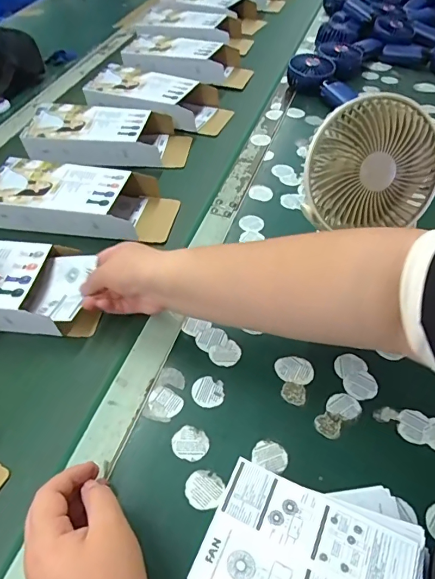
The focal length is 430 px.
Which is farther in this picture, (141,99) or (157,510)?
(141,99)

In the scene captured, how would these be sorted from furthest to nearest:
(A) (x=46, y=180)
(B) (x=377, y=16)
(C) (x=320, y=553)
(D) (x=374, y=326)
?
(B) (x=377, y=16), (A) (x=46, y=180), (D) (x=374, y=326), (C) (x=320, y=553)

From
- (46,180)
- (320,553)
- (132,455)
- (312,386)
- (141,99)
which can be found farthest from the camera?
(141,99)

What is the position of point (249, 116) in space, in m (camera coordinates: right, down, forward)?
(0.055, -0.300, 0.746)

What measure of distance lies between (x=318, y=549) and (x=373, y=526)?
0.148 ft

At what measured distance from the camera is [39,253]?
491 millimetres

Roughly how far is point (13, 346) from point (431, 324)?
16.15 inches

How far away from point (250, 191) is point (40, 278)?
0.308m

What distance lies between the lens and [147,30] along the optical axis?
2.820 ft

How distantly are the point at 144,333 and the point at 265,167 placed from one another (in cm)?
33.6

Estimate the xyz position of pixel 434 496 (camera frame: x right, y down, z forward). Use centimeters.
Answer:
(18.8, 17.9, 37.2)

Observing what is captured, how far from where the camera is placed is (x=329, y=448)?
0.399 metres

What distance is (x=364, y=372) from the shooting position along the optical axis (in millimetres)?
444

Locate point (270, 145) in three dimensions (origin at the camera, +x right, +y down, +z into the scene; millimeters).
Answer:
(85, -229, 687)

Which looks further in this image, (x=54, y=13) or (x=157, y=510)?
(x=54, y=13)

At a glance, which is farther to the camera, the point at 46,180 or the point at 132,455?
the point at 46,180

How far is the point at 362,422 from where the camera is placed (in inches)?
16.32

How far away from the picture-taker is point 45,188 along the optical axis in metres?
0.563

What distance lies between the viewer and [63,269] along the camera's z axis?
49.7 cm

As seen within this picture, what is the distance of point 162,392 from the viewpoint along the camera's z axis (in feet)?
1.404

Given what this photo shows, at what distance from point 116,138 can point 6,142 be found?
0.218 metres

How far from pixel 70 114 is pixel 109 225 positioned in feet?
0.808

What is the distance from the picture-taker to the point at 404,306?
32.4 cm
